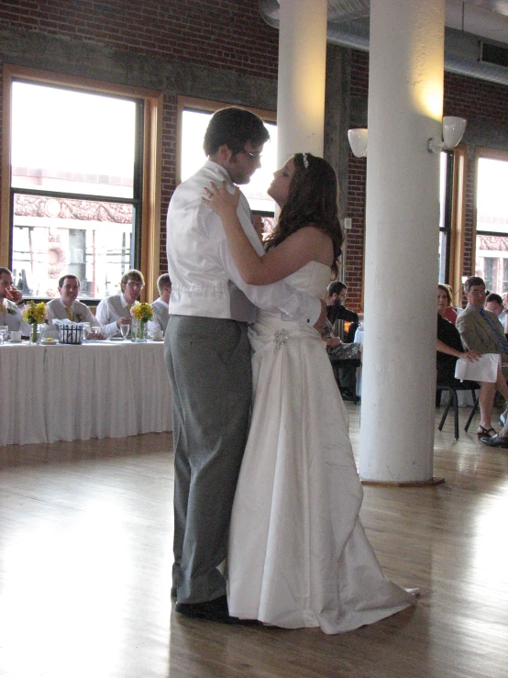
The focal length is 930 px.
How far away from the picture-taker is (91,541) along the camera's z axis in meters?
4.02

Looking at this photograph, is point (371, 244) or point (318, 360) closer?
point (318, 360)

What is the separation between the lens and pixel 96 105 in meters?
9.77

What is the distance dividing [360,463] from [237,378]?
2773 millimetres

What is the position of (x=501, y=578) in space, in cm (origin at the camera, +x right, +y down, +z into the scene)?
(97, 94, 366)

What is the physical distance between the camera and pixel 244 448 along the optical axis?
120 inches

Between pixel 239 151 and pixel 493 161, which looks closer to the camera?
pixel 239 151

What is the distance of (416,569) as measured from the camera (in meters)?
3.74

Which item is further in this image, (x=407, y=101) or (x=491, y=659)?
(x=407, y=101)

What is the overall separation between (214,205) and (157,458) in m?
3.61

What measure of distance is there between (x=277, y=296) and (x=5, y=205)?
6.61 m

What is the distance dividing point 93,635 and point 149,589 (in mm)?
499

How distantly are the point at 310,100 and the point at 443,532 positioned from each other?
3795mm

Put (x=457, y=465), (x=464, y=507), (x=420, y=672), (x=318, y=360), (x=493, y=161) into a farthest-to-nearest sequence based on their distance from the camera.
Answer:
(x=493, y=161), (x=457, y=465), (x=464, y=507), (x=318, y=360), (x=420, y=672)

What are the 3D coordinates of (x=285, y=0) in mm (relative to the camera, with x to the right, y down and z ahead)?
(234, -2507, 6891)

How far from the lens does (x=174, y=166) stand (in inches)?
399

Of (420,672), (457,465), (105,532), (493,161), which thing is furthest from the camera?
(493,161)

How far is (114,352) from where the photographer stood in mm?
7051

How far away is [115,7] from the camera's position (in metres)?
9.52

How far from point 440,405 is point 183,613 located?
284 inches

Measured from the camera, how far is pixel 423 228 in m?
5.42

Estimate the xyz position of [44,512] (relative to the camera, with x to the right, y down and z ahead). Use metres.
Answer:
(-1.03, 0.85, 4.58)

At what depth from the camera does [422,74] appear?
5.39 metres
